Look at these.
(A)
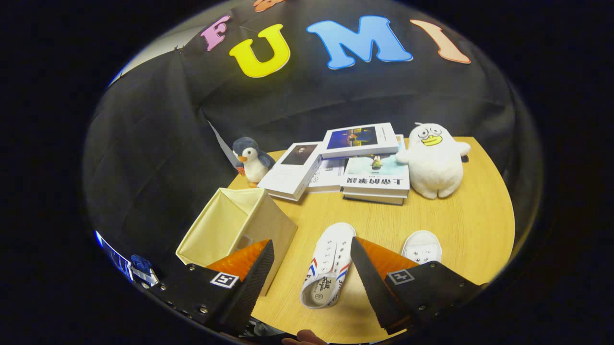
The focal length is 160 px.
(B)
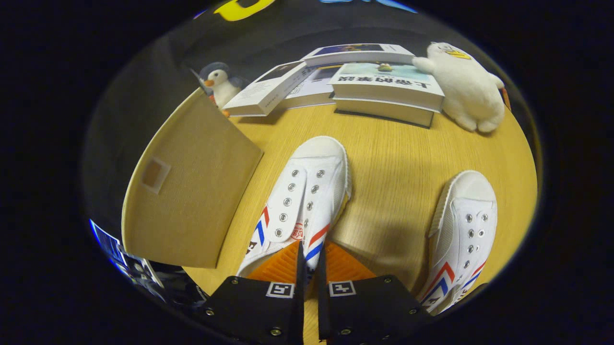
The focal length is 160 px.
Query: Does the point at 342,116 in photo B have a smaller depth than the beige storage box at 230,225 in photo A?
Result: Yes
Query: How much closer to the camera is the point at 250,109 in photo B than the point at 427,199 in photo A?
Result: 0.053 m
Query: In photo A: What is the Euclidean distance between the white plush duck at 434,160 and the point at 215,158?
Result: Approx. 1.231 m
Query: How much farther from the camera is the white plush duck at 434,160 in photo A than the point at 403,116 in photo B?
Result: 0.079 m
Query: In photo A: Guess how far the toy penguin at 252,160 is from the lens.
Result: Approx. 0.555 m
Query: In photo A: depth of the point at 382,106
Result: Approx. 0.535 m
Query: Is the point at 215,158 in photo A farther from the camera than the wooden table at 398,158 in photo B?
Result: Yes
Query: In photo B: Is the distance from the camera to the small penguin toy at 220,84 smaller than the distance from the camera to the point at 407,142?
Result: No
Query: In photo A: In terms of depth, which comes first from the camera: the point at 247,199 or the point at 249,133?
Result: The point at 247,199
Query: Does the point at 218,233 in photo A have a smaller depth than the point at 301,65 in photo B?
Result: No
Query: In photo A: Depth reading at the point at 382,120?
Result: Approx. 0.587 m
